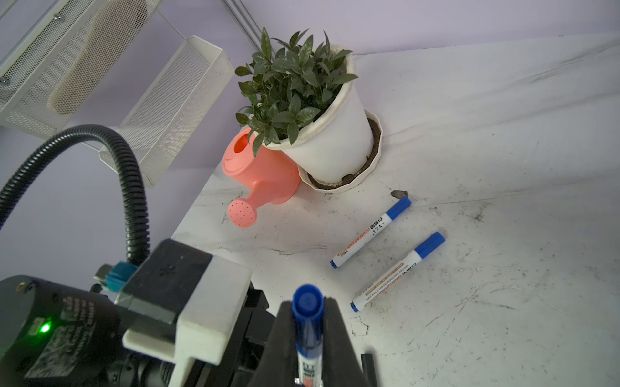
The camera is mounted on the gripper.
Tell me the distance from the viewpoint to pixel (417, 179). 30.8 cm
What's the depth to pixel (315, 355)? 9.0 cm
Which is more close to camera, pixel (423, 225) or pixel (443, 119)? pixel (423, 225)
